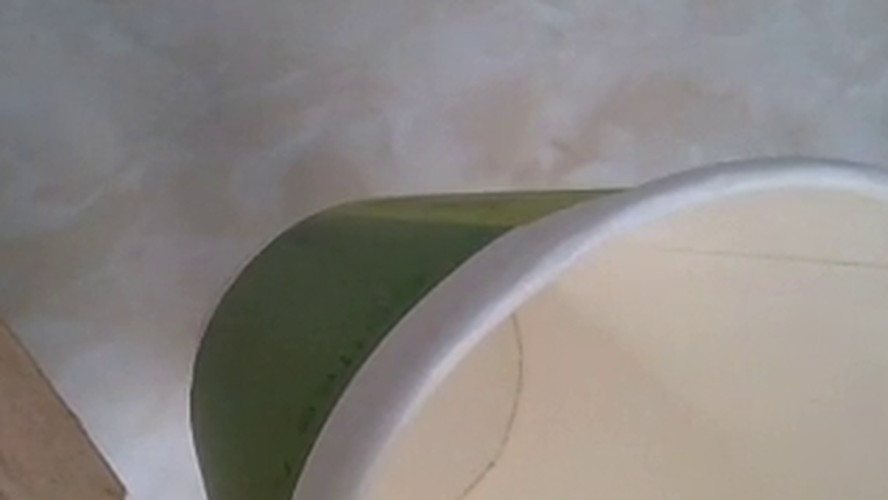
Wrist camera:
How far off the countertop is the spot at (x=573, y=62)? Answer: 0mm.
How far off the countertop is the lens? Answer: 222mm.
